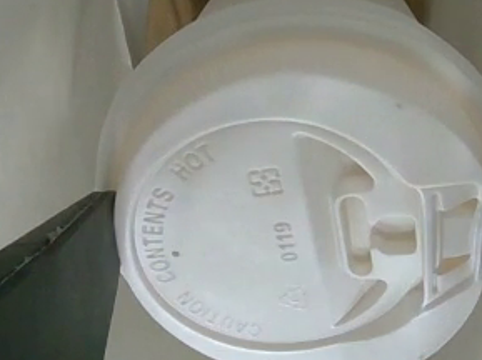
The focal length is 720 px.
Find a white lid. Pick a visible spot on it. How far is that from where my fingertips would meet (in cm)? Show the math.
Where the fingertips would meet: pixel (301, 208), depth ≈ 14.9 cm
White lid: pixel (306, 149), depth ≈ 13.4 cm
Forward = object depth - fingertip depth = 13.4 - 14.9 = -1.5 cm
Right of the fingertips ≈ 0.1 cm
Down from the fingertips ≈ -1.3 cm
Total distance = √(forward² + right² + down²) = √((-1.5)² + 0.1² + (-1.3)²) = 2.0 cm
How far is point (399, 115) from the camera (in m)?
0.131
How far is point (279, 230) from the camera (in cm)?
14.1
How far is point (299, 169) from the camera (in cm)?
13.6
